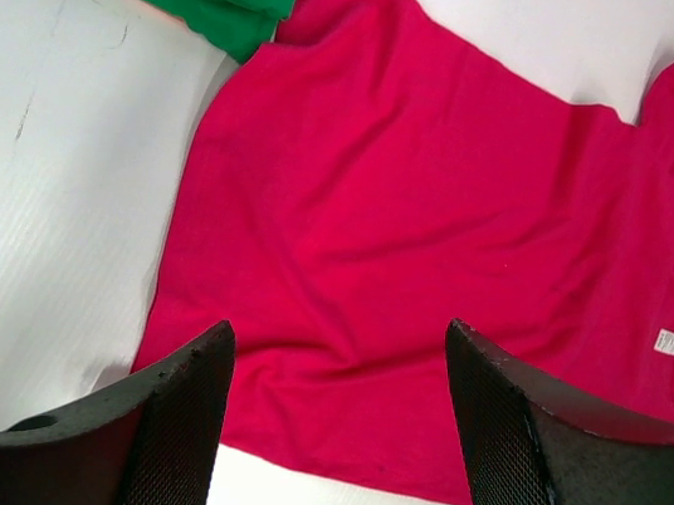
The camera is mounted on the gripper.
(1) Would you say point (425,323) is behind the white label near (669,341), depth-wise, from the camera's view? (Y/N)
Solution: N.
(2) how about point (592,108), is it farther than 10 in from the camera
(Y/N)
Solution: Y.
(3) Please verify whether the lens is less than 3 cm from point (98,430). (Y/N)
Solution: N.
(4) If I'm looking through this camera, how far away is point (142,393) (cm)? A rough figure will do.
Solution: 9
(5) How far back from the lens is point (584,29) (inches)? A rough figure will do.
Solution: 19
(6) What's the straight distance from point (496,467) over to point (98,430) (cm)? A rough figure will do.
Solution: 8
